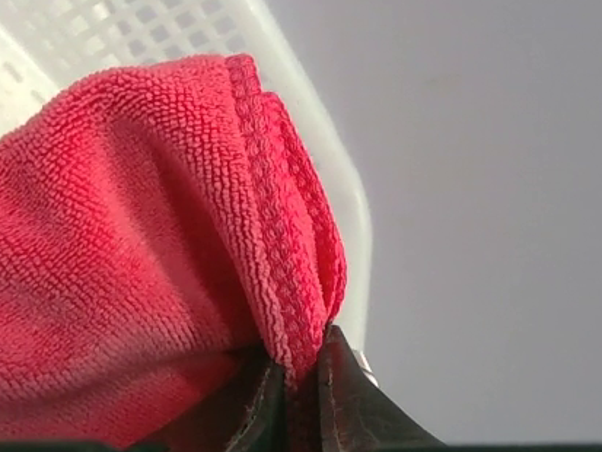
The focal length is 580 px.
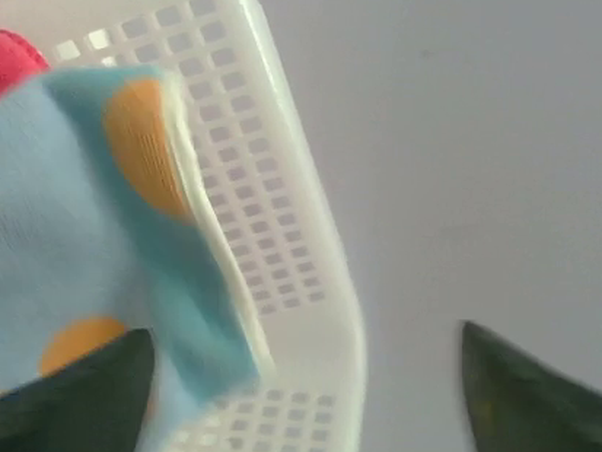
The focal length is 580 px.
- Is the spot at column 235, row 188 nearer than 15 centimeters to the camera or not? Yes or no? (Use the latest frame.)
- No.
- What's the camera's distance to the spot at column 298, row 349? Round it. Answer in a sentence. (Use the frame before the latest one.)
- The depth is 12 centimeters.
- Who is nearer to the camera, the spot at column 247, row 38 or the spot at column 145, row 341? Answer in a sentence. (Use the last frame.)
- It's the spot at column 145, row 341.
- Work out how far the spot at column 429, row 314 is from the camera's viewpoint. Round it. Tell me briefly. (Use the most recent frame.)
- 32 centimeters, roughly.
